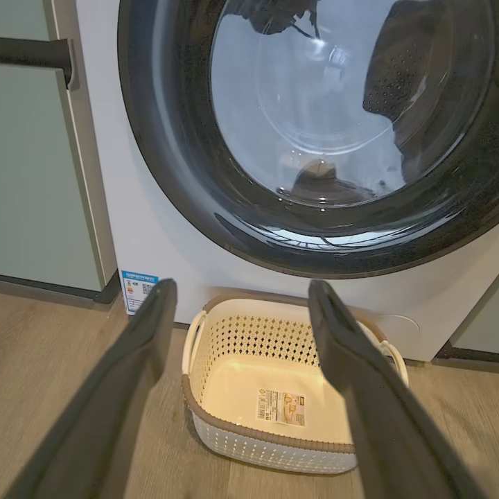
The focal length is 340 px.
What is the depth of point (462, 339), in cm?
56.6
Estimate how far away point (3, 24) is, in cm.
35.9
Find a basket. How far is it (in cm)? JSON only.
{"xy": [249, 364], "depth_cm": 60.6}
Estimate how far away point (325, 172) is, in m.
0.432
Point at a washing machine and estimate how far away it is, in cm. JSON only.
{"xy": [345, 139], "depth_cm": 40.3}
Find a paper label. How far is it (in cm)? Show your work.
Location: (281, 404)
Opposite edges: (257, 404), (304, 410)
Apparent size = √((304 − 257)² + (410 − 404)²) = 47 px
Real size ≈ 7.6 cm
Distance = focal length × real size / apparent size = 340 × 7.6 / 47 = 55.0 cm
